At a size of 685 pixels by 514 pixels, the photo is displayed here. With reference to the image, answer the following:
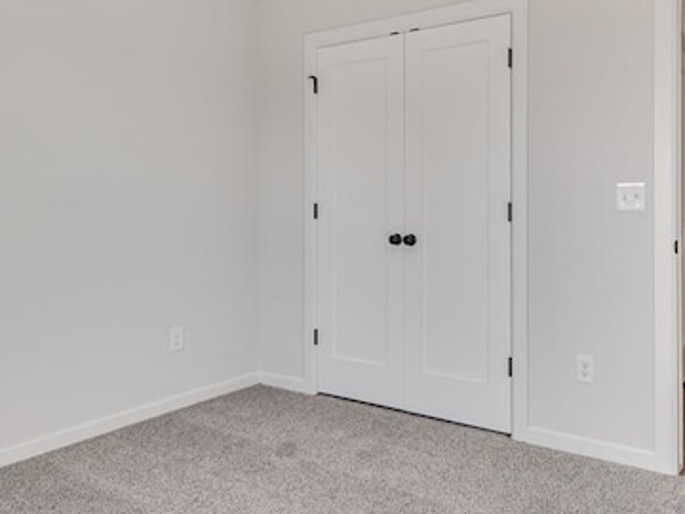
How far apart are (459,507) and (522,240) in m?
1.17

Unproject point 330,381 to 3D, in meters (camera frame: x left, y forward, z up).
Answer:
(0.06, 3.66, -0.70)

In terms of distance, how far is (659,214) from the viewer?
239 centimetres

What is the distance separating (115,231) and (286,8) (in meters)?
1.60

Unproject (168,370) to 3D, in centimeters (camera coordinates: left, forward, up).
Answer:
(90, 352, -59)

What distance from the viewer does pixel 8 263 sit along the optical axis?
9.37ft

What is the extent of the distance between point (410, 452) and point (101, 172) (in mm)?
1947

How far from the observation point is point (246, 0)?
148 inches

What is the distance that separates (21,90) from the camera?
284cm

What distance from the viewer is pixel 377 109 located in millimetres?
3301

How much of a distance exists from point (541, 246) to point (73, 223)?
2146 mm

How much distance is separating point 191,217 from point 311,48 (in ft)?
3.81

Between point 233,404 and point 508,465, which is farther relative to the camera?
point 233,404

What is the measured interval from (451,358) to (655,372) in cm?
99

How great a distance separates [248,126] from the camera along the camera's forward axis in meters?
3.83

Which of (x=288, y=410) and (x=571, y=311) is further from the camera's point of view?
(x=288, y=410)

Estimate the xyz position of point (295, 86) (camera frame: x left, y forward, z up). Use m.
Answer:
(0.26, 3.66, 0.99)

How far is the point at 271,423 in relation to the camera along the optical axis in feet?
10.7

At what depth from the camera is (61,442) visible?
121 inches

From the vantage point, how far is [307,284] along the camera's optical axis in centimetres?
370

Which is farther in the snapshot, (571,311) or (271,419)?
(271,419)
